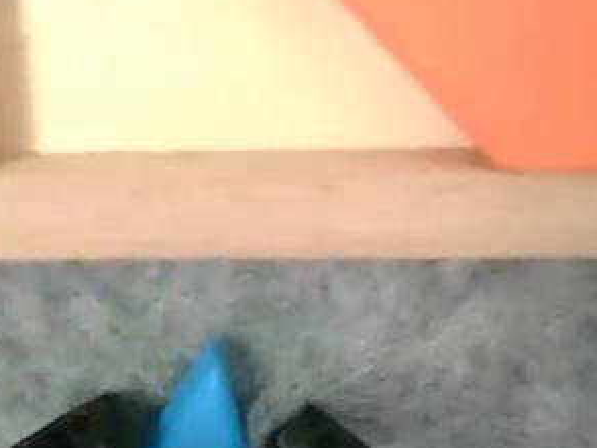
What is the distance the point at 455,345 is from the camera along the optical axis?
120 mm

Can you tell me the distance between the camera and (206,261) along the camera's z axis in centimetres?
11.1

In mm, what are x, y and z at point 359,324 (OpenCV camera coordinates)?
(8, 13, 117)

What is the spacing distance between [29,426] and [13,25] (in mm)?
53

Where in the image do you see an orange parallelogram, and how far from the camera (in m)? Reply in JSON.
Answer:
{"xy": [569, 27], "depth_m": 0.095}

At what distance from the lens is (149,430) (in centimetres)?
11.6

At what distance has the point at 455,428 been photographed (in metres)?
0.13

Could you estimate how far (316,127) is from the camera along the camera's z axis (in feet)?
0.34

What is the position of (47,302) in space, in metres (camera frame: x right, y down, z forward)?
(-0.031, 0.010, 0.110)

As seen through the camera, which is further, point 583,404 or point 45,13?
point 583,404

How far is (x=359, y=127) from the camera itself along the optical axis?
10.3cm

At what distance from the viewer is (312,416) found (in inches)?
4.67

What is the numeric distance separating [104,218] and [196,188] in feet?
0.03

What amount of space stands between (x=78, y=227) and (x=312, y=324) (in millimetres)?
34

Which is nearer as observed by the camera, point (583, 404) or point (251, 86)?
point (251, 86)

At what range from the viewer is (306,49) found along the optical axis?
3.88 inches
